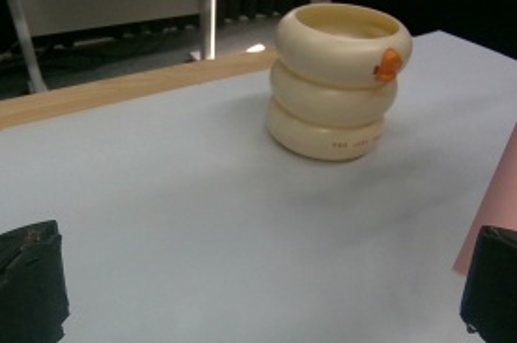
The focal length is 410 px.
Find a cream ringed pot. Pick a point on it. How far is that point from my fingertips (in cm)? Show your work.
Where the fingertips would meet: pixel (260, 251), depth ≈ 11.4 cm
Cream ringed pot: pixel (340, 107), depth ≈ 29.9 cm
Forward = object depth − fingertip depth = 29.9 − 11.4 = 18.5 cm
Right of the fingertips ≈ 7.5 cm
Down from the fingertips ≈ -9.4 cm
Total distance = √(forward² + right² + down²) = √(18.5² + 7.5² + (-9.4)²) = 22.1 cm
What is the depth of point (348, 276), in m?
0.25
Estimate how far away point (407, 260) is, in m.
0.26
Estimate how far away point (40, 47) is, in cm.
190.4
